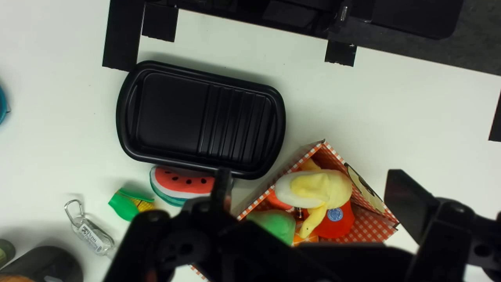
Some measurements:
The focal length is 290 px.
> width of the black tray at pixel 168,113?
Something like 154 mm.
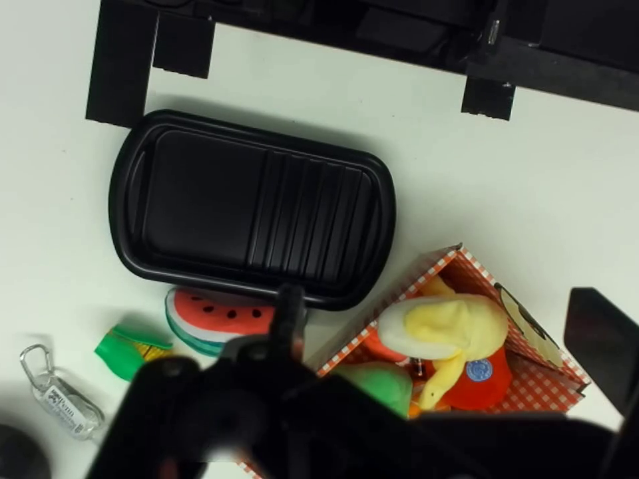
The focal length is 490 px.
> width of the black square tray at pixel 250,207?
Something like 152 mm.
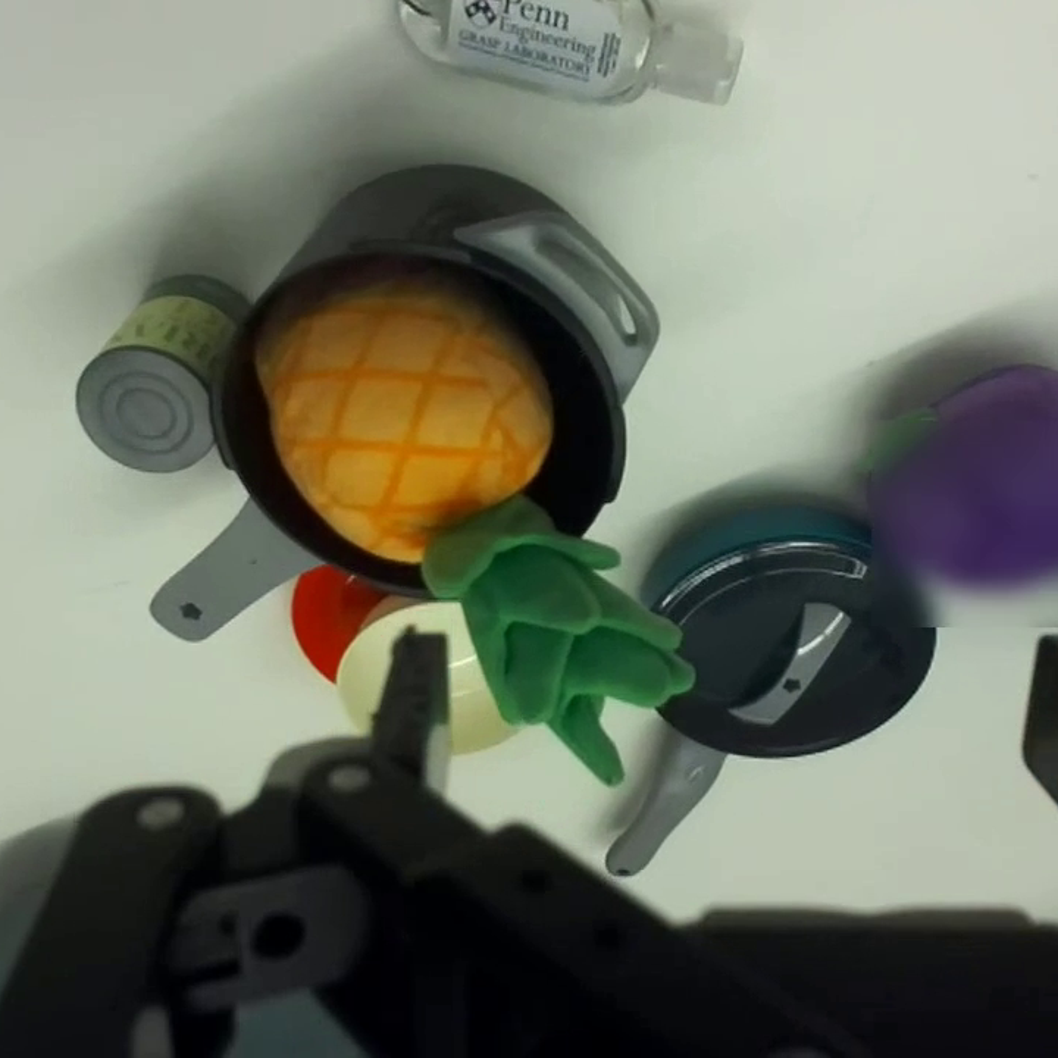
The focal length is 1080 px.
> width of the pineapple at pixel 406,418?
Something like 73 mm.
